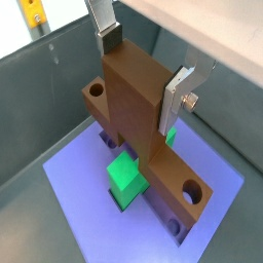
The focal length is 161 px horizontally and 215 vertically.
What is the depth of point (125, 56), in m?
0.13
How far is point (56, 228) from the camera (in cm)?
26.7
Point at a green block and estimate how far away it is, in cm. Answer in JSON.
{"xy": [125, 175], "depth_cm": 19.5}
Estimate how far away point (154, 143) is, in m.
0.15
